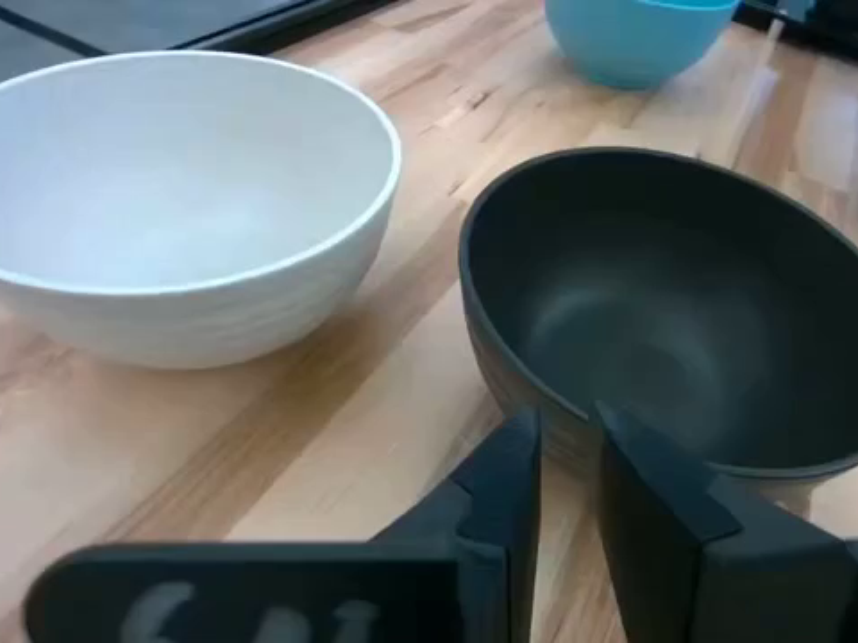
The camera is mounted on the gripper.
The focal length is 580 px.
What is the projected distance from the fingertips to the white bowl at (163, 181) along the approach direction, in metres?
The white bowl at (163, 181): 0.162 m.
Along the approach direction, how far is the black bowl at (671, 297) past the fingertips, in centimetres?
The black bowl at (671, 297) is 14.6 cm ahead.
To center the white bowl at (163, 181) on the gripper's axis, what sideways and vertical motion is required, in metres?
It's 0.162 m left and 0.030 m up.
